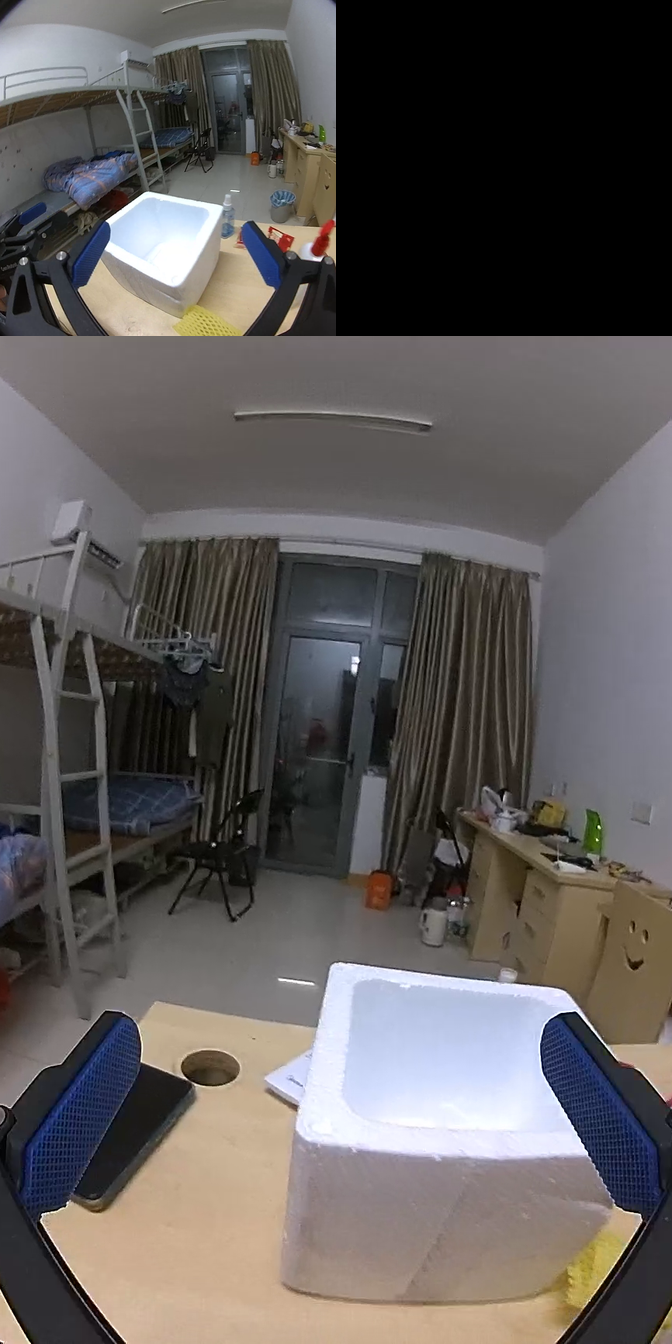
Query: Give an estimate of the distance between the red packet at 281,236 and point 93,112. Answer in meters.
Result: Approximately 2.79 metres.
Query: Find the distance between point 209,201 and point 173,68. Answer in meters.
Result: Approximately 3.24 metres.
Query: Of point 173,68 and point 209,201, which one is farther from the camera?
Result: Point 173,68.
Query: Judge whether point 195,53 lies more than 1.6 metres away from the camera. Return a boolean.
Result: True
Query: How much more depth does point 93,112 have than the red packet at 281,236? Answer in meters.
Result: Approximately 2.05 metres.
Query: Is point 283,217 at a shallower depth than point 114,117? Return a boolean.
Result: True
